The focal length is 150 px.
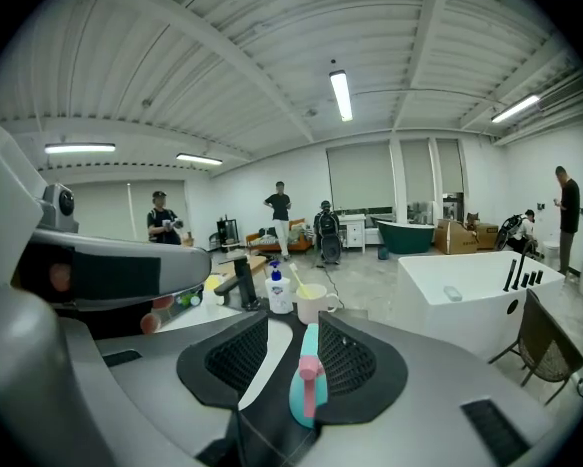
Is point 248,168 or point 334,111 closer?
point 334,111

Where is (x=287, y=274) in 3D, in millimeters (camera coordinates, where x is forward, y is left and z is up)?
(2489, 65, -694)

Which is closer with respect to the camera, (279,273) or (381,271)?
(279,273)

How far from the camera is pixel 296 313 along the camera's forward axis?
41.1cm

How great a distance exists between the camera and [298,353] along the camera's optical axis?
274 millimetres

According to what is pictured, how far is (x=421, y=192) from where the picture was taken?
2787mm

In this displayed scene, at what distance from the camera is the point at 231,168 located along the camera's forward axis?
4310mm

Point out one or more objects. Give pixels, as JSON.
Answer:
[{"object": "spray bottle", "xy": [308, 379]}]

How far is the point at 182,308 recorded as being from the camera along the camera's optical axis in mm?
466

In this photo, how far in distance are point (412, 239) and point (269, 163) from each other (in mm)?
3875

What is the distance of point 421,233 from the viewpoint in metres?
2.345

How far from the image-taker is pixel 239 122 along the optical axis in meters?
2.381

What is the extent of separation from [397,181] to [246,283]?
3734mm

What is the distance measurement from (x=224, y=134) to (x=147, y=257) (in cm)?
358.8

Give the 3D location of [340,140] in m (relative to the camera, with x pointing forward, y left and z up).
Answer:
(3.261, -1.188, 2.254)

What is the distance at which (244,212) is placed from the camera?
4.549 m

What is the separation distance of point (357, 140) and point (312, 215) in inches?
84.84

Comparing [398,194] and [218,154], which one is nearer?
[398,194]
